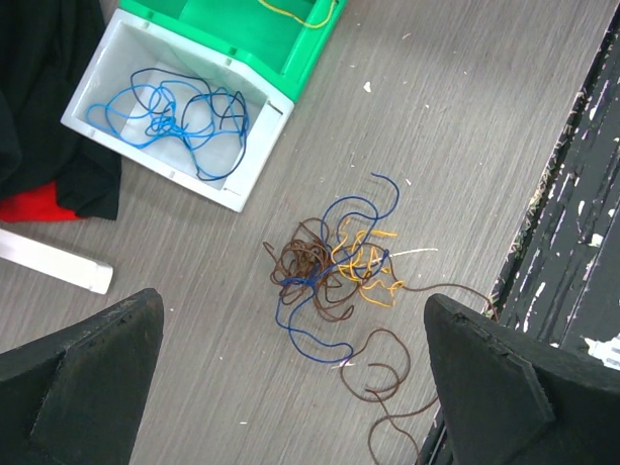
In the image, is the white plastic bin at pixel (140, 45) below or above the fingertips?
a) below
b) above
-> b) above
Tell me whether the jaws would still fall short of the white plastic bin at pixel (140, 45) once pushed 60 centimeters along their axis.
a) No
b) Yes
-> a) No
